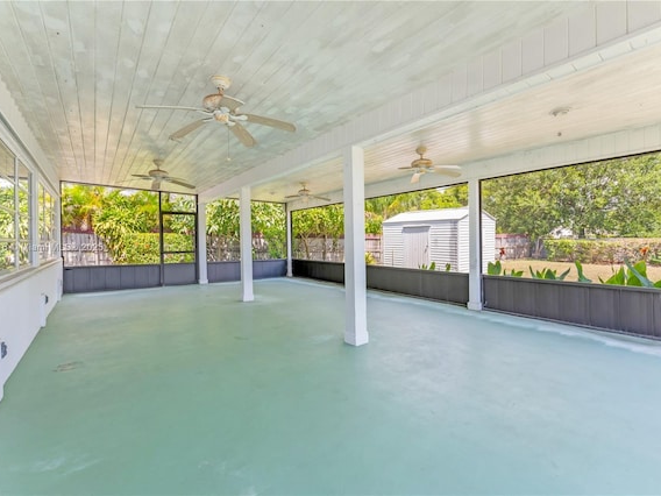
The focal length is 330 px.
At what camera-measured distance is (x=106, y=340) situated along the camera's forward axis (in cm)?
439

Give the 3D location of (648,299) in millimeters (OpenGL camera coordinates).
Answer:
(4151, -677, -4412)

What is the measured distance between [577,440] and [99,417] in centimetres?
329

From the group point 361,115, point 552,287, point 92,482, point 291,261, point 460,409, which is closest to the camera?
point 92,482

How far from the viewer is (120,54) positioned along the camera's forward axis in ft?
9.05

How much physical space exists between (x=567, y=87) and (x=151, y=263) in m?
9.94

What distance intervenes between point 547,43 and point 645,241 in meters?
3.71

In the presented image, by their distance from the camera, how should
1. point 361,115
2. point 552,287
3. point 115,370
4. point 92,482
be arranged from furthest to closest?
point 552,287 → point 361,115 → point 115,370 → point 92,482

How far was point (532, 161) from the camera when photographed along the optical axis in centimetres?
545

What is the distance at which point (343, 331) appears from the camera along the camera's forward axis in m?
4.79

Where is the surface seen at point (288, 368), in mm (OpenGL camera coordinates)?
(-431, -1219, -3380)

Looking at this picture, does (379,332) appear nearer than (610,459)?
No

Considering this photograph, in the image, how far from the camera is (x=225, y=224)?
11321 millimetres

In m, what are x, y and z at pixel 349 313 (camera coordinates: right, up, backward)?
(0.24, -0.84, -4.25)

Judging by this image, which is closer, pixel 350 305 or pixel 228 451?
pixel 228 451

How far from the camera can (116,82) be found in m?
3.22

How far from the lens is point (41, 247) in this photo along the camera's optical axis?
18.8 ft

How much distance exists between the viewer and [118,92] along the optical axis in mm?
3440

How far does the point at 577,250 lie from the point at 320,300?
15.3 ft

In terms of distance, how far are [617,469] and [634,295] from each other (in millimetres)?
3671

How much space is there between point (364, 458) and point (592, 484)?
119 cm

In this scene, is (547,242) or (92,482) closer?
(92,482)

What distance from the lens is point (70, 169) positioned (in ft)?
22.8
